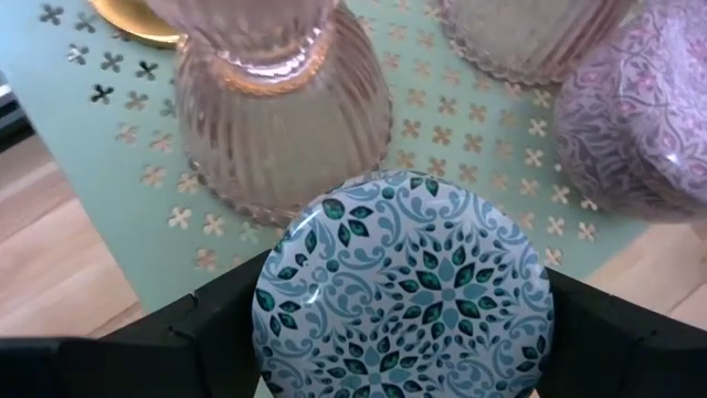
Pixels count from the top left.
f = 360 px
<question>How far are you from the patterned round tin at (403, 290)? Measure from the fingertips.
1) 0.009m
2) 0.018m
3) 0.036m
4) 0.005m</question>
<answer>3) 0.036m</answer>
